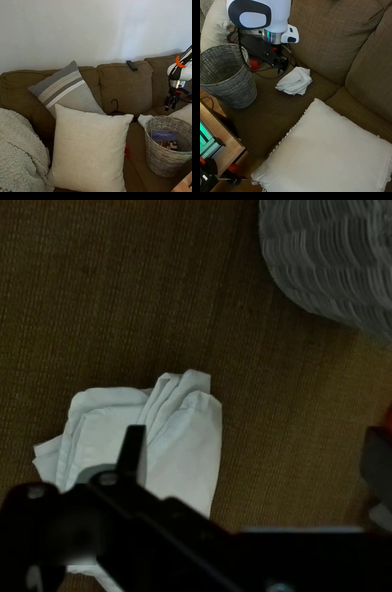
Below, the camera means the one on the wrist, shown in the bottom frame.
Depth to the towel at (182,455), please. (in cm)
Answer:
36.1cm
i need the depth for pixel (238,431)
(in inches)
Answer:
16.7in
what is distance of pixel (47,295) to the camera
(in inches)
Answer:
14.0in
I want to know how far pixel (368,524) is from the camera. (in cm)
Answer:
49.6cm
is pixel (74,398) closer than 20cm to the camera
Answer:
no
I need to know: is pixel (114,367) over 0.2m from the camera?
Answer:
yes
